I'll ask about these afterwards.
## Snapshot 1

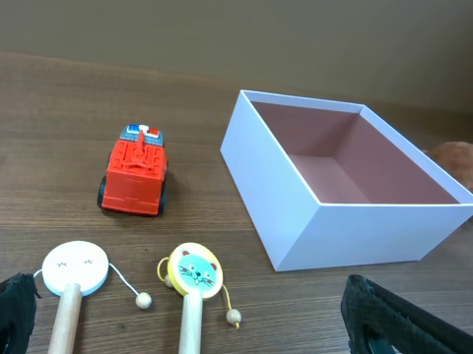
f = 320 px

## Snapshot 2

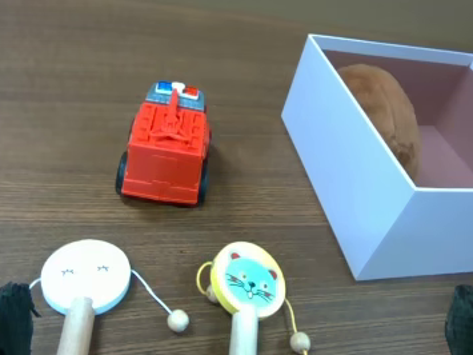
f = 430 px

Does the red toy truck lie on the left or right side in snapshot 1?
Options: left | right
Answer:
left
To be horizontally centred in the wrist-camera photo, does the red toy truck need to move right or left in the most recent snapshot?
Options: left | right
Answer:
right
